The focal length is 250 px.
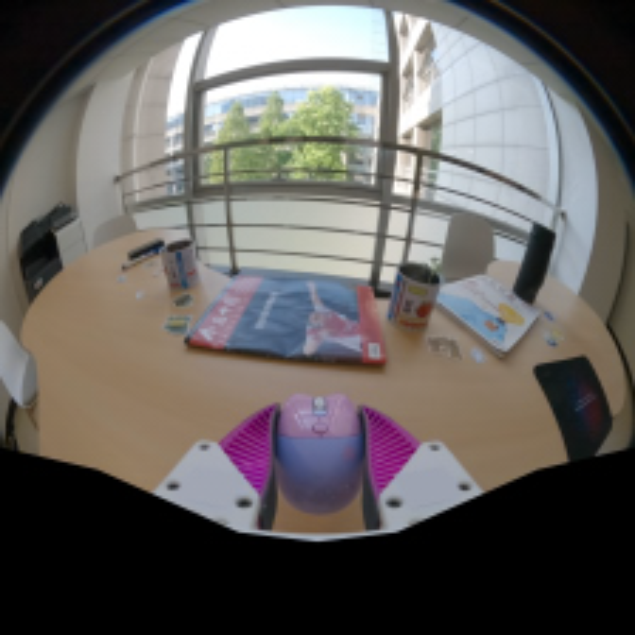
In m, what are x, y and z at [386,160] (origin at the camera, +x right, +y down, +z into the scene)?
(0.440, -0.998, 1.308)

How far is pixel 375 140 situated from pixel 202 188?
134.3 centimetres

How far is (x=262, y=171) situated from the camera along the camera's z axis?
4.825 ft

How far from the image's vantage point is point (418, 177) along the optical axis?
129.3 cm

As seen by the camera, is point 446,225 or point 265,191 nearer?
point 446,225

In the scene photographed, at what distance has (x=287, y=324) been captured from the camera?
0.36 metres

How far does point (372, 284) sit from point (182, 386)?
1.71 meters

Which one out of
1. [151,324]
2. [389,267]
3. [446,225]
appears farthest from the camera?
[389,267]

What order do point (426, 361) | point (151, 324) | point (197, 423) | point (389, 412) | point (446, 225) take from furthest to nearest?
point (446, 225), point (151, 324), point (426, 361), point (389, 412), point (197, 423)

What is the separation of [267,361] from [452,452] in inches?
9.59

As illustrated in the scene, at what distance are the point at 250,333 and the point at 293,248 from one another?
152.3 centimetres

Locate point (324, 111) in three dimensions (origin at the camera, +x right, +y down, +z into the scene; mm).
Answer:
(43, -1315, 1178)

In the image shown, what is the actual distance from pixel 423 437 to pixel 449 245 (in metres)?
1.15

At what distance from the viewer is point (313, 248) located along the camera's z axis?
5.729ft

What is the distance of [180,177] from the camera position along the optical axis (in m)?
1.58

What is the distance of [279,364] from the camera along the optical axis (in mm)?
303

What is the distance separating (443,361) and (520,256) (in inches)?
76.90

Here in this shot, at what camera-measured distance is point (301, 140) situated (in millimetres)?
1291

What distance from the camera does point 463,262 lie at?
1125mm

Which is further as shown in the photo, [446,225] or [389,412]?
[446,225]

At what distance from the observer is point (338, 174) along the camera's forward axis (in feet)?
4.73

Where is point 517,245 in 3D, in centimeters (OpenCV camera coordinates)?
(159.3, -57.1, 142.1)

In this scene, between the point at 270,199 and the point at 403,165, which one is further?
the point at 270,199
